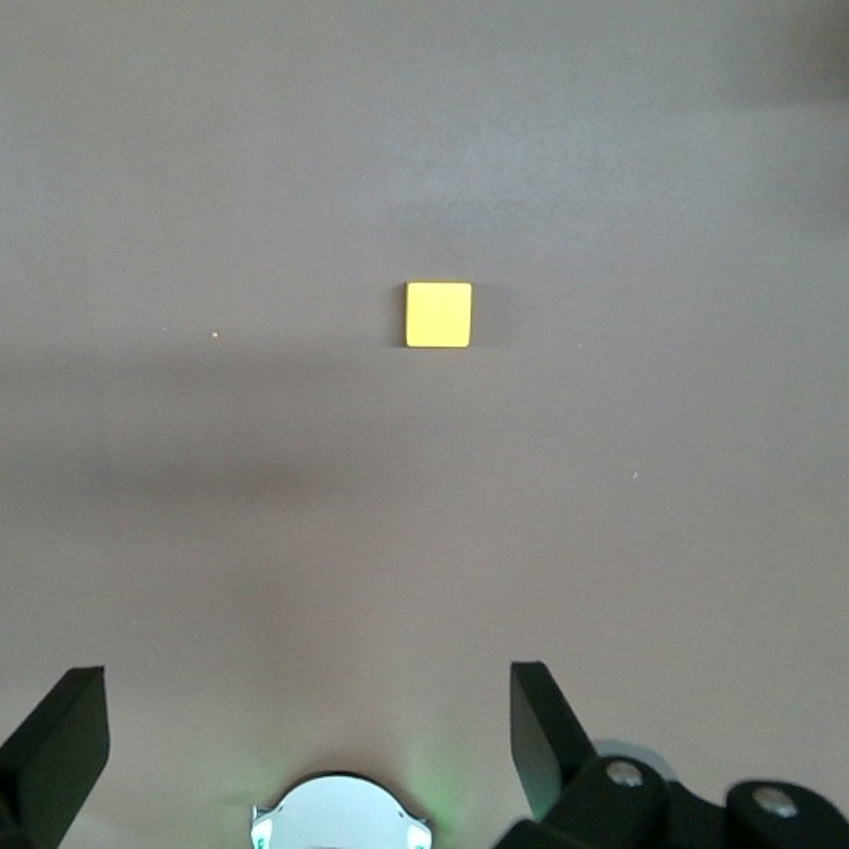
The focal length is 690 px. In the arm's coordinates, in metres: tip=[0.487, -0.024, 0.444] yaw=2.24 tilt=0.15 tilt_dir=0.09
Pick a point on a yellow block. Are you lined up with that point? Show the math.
Yellow block: pixel (439, 308)
Going straight down, the gripper lands at: (377, 373)
Gap right in the image: about 0.051 m
Gap up in the image: about 0.058 m
Image right, in the arm's axes = (cos(yaw), sin(yaw)) = (cos(2.24), sin(2.24)) = (-0.620, 0.784)
Image up, in the arm's axes = (-sin(yaw), cos(yaw)) = (-0.784, -0.620)
Move = gap right * image right + gap up * image up = 0.051 * (-0.620, 0.784) + 0.058 * (-0.784, -0.620) = (-0.077, 0.004) m
New position = tip + move = (0.487, -0.024) + (-0.077, 0.004) = (0.410, -0.020) m
Distance to move = sqrt((-0.077)^2 + 0.004^2) = 0.077 m
Lined up (within 0.02 m)? 0.077 >= 0.02, so no
